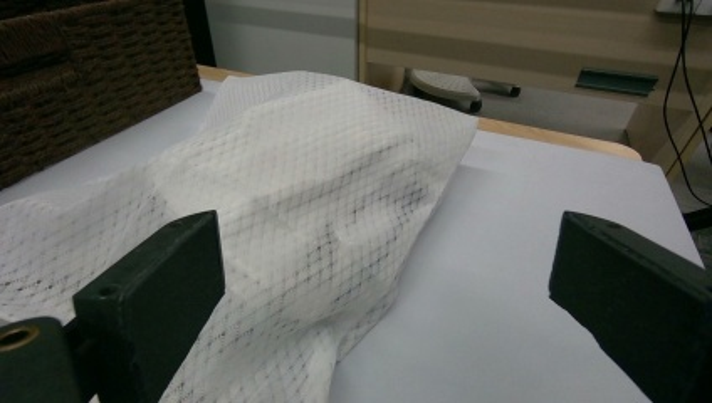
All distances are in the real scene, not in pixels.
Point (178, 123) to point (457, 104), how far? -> about 165.6 cm
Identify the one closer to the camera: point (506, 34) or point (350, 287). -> point (350, 287)
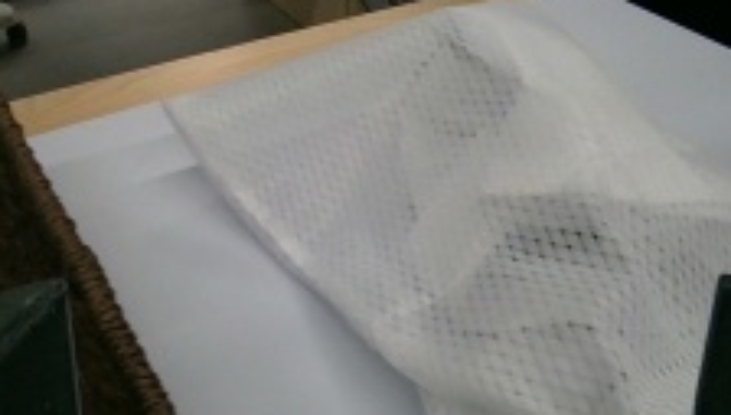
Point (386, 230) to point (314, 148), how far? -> about 6.5 cm
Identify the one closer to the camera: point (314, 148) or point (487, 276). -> point (487, 276)
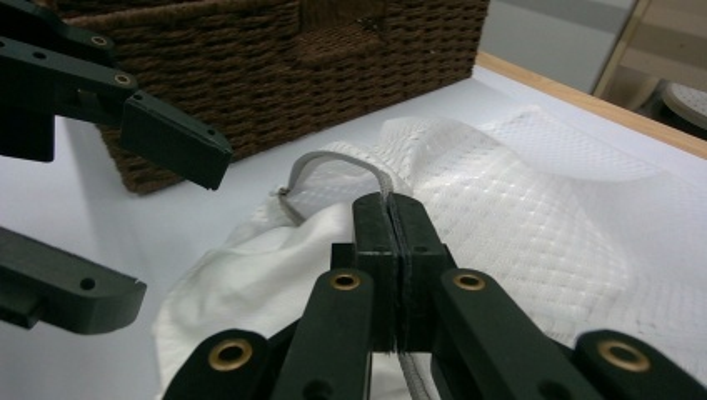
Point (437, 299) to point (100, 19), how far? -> about 23.4 cm
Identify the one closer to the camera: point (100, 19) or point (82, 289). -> point (82, 289)
